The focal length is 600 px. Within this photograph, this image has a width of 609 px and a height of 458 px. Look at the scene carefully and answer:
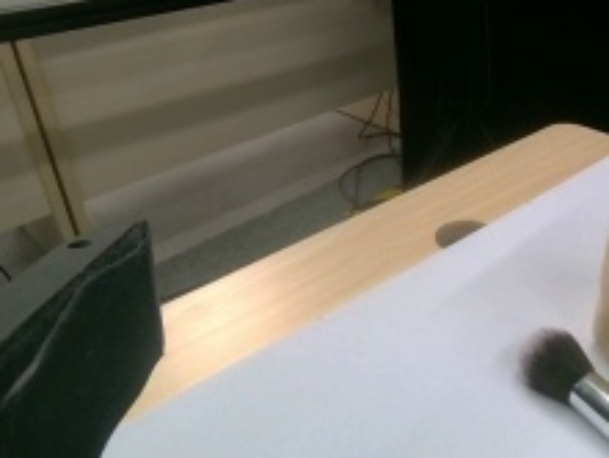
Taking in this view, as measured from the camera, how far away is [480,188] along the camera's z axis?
50.6 centimetres

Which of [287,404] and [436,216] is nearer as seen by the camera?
[287,404]

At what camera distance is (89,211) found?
5.739 ft

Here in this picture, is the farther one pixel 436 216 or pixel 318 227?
pixel 318 227

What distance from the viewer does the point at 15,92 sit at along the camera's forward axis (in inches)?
49.24

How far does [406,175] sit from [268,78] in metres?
0.45

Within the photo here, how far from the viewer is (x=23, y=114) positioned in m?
1.28

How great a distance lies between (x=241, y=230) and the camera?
176.9cm

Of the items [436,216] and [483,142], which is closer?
[436,216]

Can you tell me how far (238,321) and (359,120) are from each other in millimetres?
1936

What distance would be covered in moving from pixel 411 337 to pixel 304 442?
0.09 metres

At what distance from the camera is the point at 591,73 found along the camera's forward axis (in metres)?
1.05

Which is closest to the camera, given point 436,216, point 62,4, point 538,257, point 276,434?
point 276,434

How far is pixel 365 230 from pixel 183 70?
1.09 meters

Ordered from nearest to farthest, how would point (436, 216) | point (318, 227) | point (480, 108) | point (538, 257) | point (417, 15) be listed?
point (538, 257) < point (436, 216) < point (417, 15) < point (480, 108) < point (318, 227)

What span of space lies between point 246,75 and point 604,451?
1.40 meters

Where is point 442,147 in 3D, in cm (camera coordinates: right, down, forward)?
(34.4, -20.2, 145.3)

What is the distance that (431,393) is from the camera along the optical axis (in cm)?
30.3

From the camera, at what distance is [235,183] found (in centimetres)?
198.1

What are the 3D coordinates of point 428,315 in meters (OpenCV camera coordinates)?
(0.074, 0.051, 0.352)

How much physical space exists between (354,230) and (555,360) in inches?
8.61

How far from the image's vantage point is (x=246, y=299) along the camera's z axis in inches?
16.26

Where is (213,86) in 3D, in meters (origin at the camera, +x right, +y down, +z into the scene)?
(-0.220, -0.353, 1.508)
